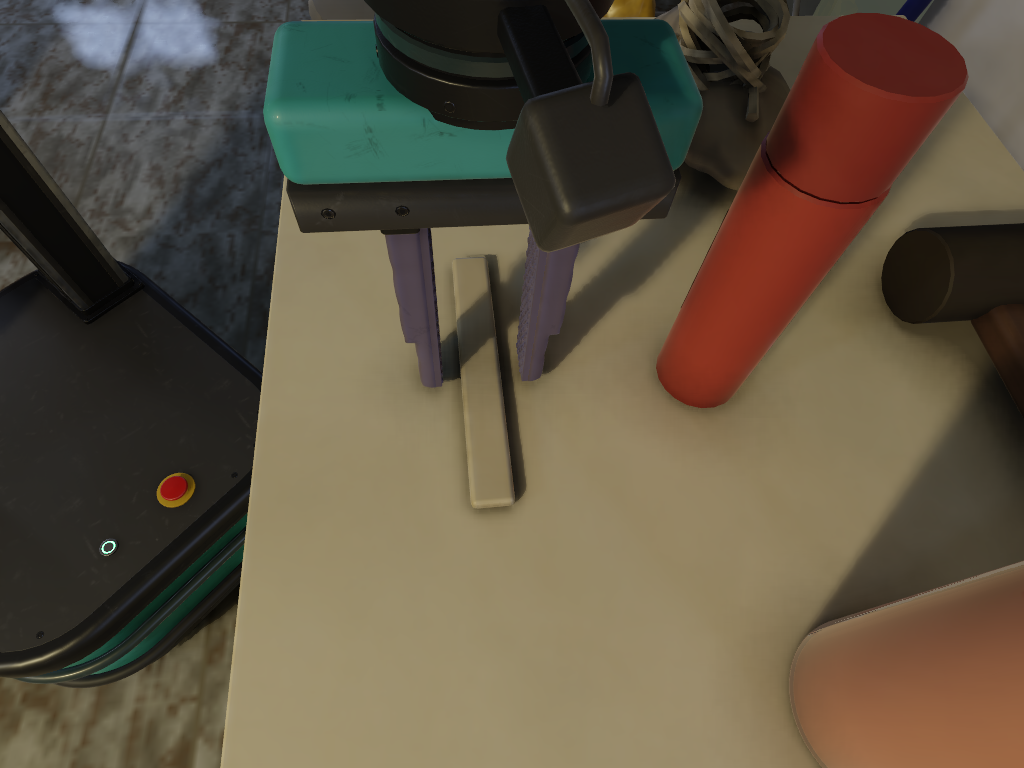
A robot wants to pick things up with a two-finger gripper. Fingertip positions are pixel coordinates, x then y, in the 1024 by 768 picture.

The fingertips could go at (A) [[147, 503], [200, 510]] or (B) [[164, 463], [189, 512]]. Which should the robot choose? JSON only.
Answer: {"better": "B", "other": "slips"}

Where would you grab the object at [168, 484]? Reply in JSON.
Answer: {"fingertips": [[151, 510], [198, 469]]}

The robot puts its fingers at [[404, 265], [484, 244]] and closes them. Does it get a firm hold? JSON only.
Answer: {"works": false, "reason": "misses"}

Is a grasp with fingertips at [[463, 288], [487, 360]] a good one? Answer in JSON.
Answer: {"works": false, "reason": "too_narrow"}

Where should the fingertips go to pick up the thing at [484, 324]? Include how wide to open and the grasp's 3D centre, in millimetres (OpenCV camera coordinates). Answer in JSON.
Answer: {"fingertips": [[440, 374], [518, 369]], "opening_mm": 44, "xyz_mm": [-18, -7, 339]}

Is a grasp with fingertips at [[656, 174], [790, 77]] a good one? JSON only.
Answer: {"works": false, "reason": "slips"}

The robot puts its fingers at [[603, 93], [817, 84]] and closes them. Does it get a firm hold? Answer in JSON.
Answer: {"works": false, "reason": "finger_hits_object"}

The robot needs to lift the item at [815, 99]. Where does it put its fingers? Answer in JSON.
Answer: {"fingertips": [[749, 100], [937, 181]]}

